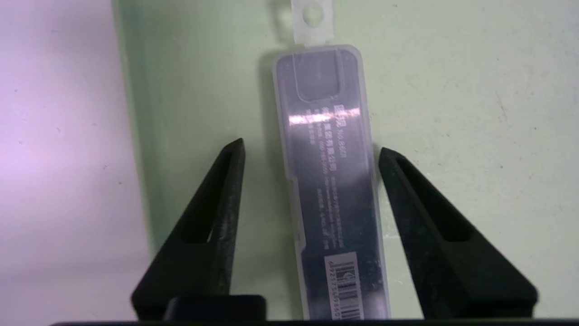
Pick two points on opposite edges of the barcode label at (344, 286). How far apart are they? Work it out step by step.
True span ≈ 1.3 cm
Edge pixels: (328, 289), (359, 285)
Span in the image = √((359 − 328)² + (289 − 285)²) = 31 px
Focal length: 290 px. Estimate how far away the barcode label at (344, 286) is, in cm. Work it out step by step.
Depth = focal length × true span / span in the image = 290 × 1.3 / 31 = 12.2 cm
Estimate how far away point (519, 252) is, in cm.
12.8
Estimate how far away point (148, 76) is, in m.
0.113
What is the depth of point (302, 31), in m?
0.114
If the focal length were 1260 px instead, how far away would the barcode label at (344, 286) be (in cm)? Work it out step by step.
Depth = focal length × true span / span in the image = 1260 × 1.3 / 31 = 52.8 cm
